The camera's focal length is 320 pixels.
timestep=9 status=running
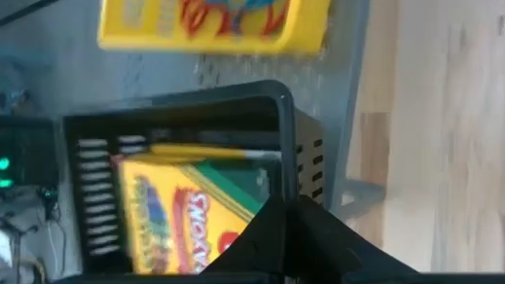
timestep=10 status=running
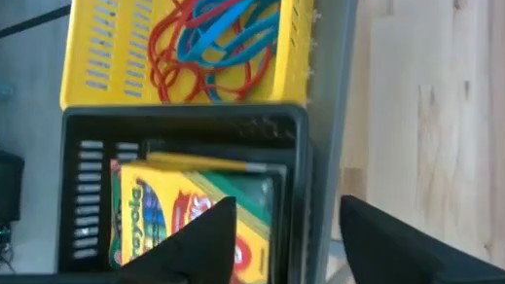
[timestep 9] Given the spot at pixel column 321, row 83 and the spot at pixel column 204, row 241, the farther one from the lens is the spot at pixel column 321, row 83.
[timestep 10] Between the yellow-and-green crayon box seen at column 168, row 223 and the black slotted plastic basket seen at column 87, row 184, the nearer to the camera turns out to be the yellow-and-green crayon box.
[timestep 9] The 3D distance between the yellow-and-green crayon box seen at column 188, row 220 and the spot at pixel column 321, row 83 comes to 4.2 inches.
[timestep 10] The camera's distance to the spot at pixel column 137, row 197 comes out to 7.1 inches.
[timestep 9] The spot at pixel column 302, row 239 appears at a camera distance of 3.3 inches.
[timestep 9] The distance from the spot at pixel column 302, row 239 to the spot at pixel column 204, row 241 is 3.0 inches.
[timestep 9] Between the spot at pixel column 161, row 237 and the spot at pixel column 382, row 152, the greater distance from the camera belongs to the spot at pixel column 382, row 152.
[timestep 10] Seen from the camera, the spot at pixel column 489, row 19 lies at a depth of 10.3 inches.
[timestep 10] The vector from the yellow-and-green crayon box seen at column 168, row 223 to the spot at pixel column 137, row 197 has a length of 1.0 inches.
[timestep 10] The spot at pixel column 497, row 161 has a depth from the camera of 9.7 inches.
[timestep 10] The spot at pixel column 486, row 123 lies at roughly 10.0 inches from the camera.
